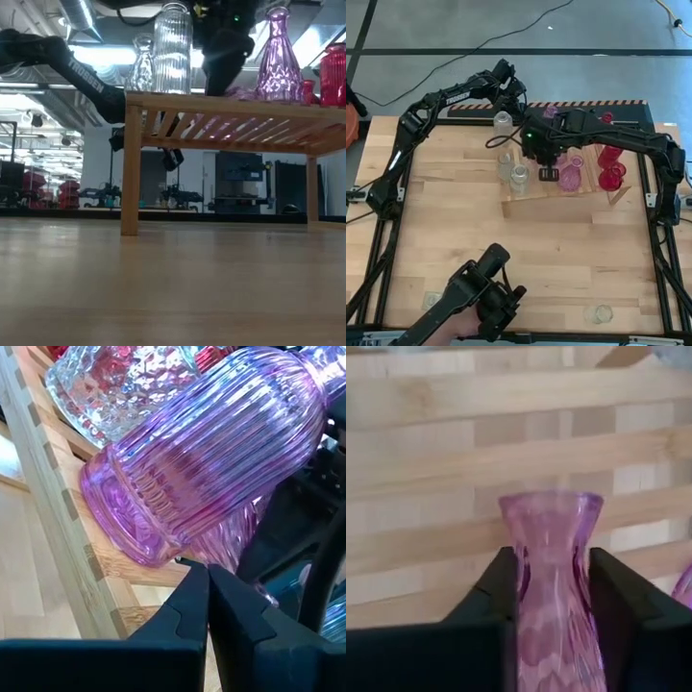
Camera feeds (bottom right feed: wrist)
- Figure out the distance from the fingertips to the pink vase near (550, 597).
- 1.3 cm.
